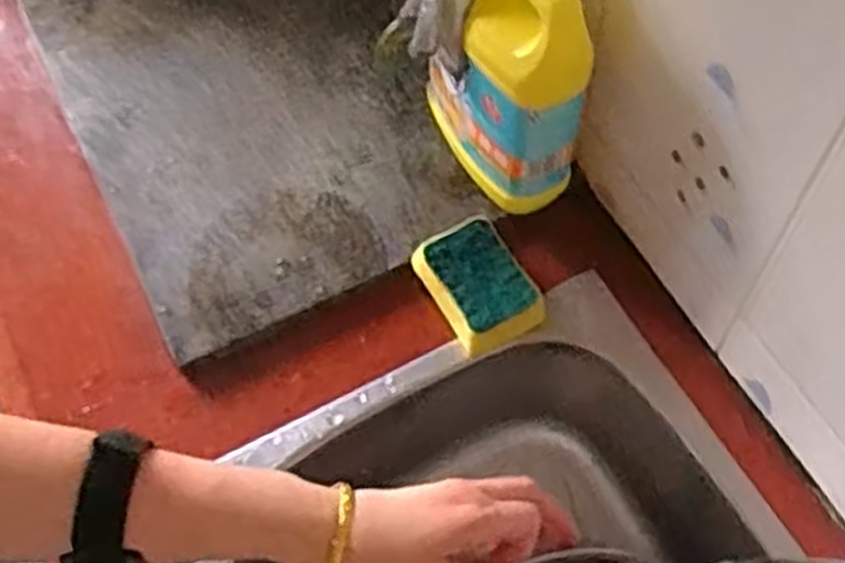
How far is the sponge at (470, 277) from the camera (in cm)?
67.9
